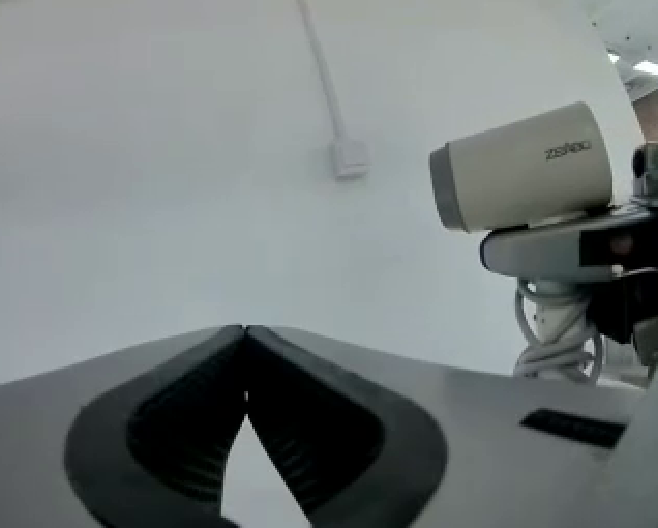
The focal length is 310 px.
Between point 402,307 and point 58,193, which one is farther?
point 402,307

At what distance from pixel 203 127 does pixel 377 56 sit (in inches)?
21.06

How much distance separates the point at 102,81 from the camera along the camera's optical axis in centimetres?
53.4

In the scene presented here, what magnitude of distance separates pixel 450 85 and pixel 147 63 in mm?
870

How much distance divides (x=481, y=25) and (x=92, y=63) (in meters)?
1.301

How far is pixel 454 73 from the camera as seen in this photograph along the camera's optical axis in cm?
85.2

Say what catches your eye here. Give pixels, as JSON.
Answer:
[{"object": "hair dryer", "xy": [524, 164]}]

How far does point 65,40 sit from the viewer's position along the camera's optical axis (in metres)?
0.485

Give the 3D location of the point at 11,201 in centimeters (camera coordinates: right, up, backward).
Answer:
(-71.9, 9.5, -48.0)

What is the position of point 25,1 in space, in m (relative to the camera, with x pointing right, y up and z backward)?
(-0.882, 0.738, -0.418)

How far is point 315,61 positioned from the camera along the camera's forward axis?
0.705 metres

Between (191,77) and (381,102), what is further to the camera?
(381,102)

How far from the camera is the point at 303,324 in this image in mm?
704

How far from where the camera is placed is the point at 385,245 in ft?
2.510

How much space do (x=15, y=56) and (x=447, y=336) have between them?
4.546ft

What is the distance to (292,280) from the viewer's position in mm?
694

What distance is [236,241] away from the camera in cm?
65.4
